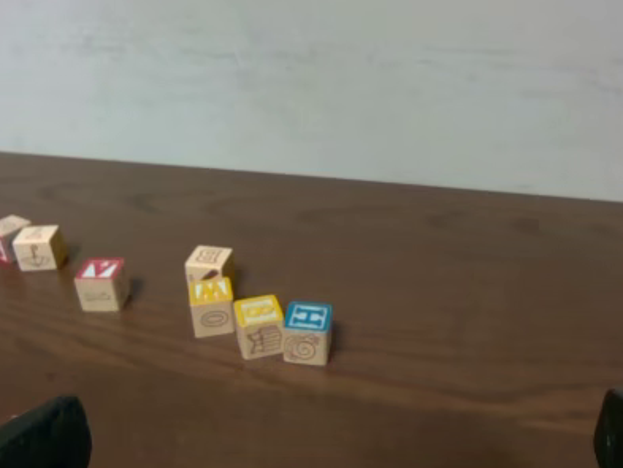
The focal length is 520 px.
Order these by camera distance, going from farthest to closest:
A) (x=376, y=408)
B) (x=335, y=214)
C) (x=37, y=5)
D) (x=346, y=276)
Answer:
(x=37, y=5)
(x=335, y=214)
(x=346, y=276)
(x=376, y=408)

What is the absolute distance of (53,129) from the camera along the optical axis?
2.197 ft

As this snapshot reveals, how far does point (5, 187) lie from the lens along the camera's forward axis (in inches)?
23.72

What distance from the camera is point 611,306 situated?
0.394 metres

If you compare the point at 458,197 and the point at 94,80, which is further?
the point at 94,80

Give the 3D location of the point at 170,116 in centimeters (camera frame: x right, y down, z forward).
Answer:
(-16.8, -14.0, 62.5)

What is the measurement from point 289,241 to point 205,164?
0.215m

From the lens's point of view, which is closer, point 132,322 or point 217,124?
point 132,322

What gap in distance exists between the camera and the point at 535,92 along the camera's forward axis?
524 mm

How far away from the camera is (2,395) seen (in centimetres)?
32.5

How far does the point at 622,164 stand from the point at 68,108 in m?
0.647

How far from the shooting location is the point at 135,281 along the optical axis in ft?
1.424

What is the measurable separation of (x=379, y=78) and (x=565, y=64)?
0.186 metres

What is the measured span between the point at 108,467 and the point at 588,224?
47.8 cm

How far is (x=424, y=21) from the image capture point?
51.6 centimetres

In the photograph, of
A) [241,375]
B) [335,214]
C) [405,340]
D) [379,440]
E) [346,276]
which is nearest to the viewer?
[379,440]

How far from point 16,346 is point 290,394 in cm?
20.0

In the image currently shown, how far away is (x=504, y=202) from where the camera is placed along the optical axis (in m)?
0.560

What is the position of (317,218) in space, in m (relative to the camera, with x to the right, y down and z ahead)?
(0.007, -0.016, 0.529)

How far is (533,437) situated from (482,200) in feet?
1.041

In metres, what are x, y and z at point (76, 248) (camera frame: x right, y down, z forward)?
(-0.216, 0.013, 0.482)

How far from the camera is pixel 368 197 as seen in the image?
57.0cm
